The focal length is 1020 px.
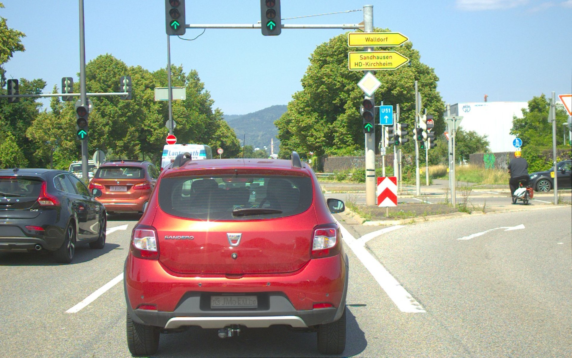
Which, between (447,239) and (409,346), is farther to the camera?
(447,239)

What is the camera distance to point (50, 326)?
371 inches

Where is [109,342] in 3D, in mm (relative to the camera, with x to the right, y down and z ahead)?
(-1503, 1425, 8805)

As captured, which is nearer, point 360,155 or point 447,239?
point 447,239

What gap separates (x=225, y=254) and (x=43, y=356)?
1966mm

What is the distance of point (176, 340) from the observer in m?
7.87

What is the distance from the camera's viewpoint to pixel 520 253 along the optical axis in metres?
17.2

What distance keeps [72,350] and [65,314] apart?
1915mm

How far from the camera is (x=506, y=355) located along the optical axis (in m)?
8.11

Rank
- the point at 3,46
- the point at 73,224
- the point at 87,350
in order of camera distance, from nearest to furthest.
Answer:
the point at 87,350, the point at 73,224, the point at 3,46

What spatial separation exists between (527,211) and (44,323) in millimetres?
22526

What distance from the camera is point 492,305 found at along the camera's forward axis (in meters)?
10.9

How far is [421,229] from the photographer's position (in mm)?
23343

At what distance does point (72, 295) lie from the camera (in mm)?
11635

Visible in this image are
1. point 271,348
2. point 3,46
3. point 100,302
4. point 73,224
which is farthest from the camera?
point 3,46

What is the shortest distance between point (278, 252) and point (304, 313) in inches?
18.2

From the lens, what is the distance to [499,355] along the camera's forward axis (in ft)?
26.5

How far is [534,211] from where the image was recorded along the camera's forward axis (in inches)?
1181

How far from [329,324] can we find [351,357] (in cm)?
50

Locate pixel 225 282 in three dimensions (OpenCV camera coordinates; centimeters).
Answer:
(-42, 76, 729)

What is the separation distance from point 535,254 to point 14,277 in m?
8.65

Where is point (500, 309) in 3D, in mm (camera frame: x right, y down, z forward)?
(2243, 1378, 10575)

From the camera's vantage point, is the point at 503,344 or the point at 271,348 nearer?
the point at 271,348
